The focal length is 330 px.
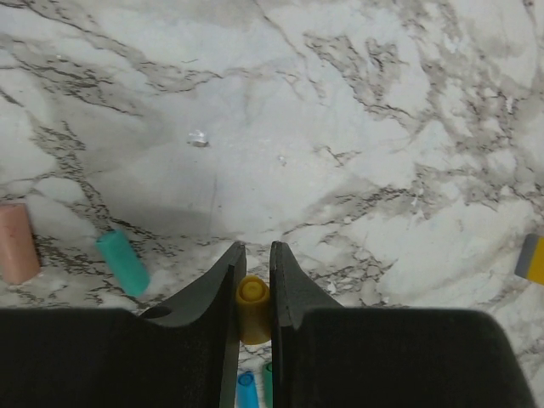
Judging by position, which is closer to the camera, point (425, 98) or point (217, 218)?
point (217, 218)

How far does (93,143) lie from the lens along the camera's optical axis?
14.1 cm

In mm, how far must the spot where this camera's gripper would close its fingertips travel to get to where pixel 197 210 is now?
41

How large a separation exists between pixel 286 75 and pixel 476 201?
0.20 m

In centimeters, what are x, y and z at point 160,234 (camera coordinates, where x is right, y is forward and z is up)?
(-5.6, 16.3, -1.3)

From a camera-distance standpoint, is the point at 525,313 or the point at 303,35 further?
the point at 525,313

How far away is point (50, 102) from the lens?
0.13 meters

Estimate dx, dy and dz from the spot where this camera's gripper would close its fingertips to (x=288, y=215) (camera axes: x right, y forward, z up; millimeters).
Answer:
(15, 44, 14)

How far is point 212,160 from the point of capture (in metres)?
0.17

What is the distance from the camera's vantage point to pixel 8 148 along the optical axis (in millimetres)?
128

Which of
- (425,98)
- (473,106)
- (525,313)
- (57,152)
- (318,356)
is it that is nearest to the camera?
(318,356)

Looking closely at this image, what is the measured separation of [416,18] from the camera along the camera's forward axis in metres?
0.20

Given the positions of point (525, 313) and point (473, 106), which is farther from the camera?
point (525, 313)

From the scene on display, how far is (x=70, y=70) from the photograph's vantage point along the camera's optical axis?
13.1 centimetres

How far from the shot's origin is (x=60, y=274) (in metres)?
0.15

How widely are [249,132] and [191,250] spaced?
0.07 metres

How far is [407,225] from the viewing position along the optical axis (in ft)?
0.79

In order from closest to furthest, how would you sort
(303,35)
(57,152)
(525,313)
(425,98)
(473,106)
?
(57,152), (303,35), (425,98), (473,106), (525,313)

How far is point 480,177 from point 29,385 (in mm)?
305

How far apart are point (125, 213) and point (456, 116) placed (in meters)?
0.23

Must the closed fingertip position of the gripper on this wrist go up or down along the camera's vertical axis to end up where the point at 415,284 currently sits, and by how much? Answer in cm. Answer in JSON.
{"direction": "down", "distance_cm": 4.1}

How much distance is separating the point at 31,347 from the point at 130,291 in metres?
0.13

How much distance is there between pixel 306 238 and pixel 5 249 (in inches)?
5.68

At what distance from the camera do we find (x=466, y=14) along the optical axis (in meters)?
0.22

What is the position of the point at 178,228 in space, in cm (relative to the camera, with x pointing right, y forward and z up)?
(-4.8, 16.6, -1.0)

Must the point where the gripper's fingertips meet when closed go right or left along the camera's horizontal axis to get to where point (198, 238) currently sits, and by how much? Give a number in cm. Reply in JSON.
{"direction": "left", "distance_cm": 3.2}

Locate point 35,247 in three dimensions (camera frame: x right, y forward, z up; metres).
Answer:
(-0.102, 0.140, -0.017)
